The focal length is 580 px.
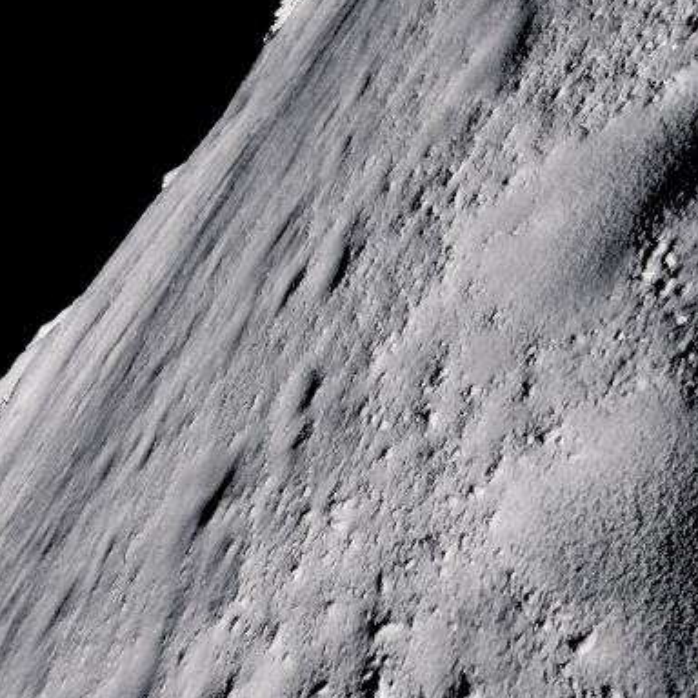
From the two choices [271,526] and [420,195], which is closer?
[271,526]

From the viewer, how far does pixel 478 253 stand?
3607 mm

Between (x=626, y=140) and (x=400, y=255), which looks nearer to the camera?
(x=626, y=140)

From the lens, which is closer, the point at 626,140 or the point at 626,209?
the point at 626,209

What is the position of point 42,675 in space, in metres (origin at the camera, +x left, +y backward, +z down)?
(3.59, -6.45, 3.81)

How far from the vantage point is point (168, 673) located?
13.3 feet

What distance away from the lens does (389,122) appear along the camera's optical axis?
6401 millimetres

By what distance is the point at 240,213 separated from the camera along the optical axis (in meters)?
11.6

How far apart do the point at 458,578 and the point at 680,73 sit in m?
2.63

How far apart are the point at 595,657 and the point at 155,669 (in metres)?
3.57

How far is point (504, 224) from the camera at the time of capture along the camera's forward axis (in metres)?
3.55

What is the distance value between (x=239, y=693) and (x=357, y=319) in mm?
2636

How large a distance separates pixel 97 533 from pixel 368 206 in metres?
5.75

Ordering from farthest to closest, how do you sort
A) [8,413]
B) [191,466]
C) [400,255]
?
[8,413]
[191,466]
[400,255]

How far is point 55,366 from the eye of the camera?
32283 millimetres

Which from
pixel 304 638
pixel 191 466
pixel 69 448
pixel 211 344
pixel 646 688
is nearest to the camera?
pixel 646 688

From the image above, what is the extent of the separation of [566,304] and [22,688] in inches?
309

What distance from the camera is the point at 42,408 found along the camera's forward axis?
28345 mm

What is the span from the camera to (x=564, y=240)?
304cm

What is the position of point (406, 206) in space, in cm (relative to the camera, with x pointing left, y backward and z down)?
(-45, -485, -116)

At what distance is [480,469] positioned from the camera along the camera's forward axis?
268 cm

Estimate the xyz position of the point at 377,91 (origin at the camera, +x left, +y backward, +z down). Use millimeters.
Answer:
(-326, -7518, -3248)

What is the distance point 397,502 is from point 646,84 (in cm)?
252
